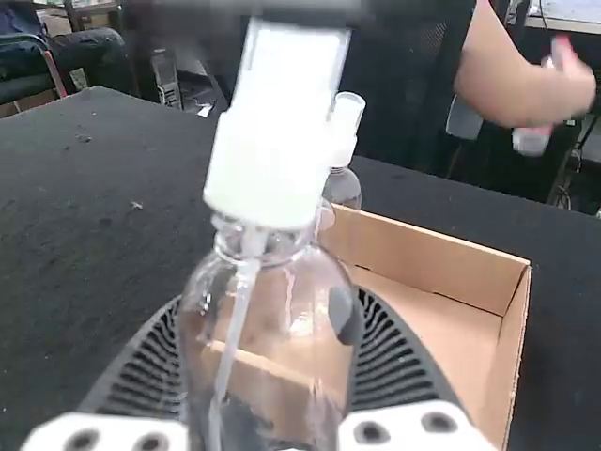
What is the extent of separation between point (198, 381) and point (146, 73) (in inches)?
87.27

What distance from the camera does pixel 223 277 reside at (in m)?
0.101

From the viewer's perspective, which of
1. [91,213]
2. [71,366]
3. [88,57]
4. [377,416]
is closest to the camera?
[377,416]

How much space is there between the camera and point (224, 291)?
101 millimetres

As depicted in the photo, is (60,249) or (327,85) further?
(60,249)

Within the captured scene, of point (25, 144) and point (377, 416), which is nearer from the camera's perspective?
point (377, 416)

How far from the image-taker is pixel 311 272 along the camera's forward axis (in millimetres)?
104

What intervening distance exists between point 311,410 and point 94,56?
2112 mm

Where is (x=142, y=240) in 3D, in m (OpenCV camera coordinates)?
(-0.148, 0.017, 0.418)

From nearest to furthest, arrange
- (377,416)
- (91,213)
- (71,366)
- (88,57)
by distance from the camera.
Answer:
(377,416), (71,366), (91,213), (88,57)

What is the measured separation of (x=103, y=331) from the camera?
328 millimetres

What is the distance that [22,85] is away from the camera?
1705 mm

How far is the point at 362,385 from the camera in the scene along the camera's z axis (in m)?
0.091

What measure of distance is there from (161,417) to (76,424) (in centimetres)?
1.6

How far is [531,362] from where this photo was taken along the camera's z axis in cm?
28.8

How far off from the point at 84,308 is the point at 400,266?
0.259m

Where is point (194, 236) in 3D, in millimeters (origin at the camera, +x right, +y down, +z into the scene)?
(-98, 13, 422)

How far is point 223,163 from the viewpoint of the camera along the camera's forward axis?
0.088 m

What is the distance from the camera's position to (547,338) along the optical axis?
303 mm

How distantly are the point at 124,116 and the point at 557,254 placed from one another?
588 mm

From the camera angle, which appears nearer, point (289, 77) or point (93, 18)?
point (289, 77)

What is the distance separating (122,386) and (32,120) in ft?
2.254

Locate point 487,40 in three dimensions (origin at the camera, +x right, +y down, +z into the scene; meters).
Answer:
(0.263, -0.246, 0.579)
